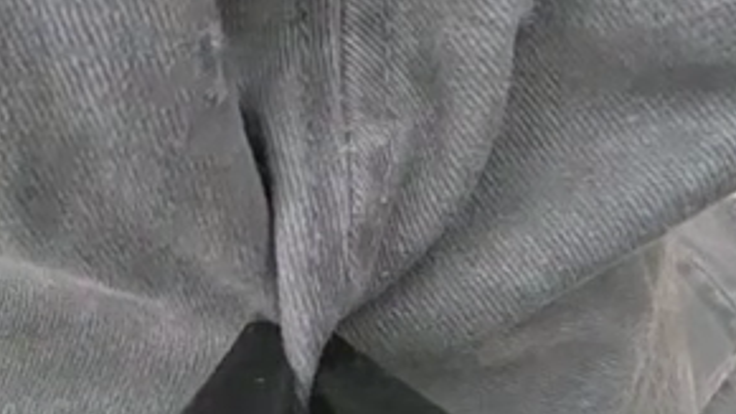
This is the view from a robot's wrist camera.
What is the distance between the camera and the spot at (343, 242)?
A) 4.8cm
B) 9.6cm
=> B
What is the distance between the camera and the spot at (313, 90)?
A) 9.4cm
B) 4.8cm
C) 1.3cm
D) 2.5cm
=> A
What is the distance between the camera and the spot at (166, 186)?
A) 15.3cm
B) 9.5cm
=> B
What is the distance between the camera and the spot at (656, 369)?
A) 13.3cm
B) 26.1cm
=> A
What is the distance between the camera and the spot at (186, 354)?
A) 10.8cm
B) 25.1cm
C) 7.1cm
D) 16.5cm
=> A
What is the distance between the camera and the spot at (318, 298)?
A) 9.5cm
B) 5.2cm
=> A
